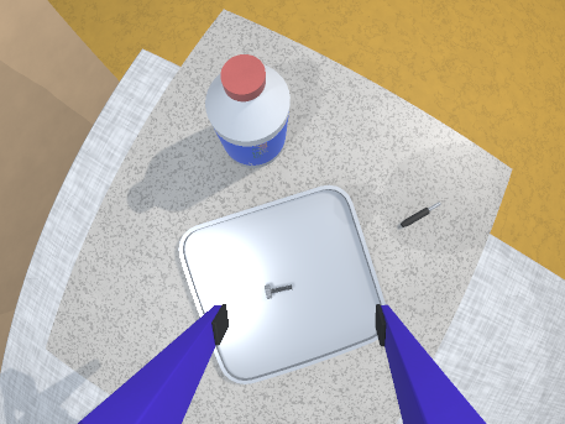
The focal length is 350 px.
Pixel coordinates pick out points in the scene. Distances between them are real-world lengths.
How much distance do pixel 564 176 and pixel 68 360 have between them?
77.45 inches

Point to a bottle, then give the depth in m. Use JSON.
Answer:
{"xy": [249, 110], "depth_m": 0.243}

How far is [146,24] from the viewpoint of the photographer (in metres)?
1.351

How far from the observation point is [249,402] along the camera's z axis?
0.358 metres

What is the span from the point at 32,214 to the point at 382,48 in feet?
4.603

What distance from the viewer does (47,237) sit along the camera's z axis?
364 millimetres

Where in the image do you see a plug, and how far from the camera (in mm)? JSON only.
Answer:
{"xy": [418, 215], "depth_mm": 367}

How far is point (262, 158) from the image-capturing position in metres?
0.336

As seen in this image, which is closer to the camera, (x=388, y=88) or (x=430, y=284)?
(x=430, y=284)

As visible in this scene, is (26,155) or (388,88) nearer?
(26,155)

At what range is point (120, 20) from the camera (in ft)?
4.431

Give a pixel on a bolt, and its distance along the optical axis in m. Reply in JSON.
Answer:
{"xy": [275, 289], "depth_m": 0.354}

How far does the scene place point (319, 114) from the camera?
0.380m

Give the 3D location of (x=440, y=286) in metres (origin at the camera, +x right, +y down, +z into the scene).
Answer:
(0.179, 0.087, 0.371)

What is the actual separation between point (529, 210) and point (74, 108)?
172.2 cm

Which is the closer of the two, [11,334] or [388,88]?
[11,334]

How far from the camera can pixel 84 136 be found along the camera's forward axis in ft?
2.288

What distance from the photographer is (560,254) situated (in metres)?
1.331

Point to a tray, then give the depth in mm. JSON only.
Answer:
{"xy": [278, 256], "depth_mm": 366}

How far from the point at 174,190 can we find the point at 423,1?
162.0 centimetres

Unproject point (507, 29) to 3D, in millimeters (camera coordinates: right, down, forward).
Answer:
(1149, -958, 1402)
